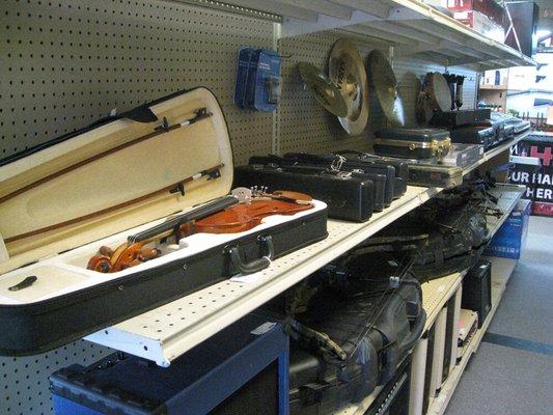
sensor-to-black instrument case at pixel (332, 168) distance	183 centimetres
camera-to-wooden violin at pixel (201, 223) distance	148 centimetres
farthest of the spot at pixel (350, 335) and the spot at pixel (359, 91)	The spot at pixel (359, 91)
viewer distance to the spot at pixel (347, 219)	173 centimetres
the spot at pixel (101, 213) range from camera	149 centimetres
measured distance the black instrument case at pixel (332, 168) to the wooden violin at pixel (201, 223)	45 centimetres
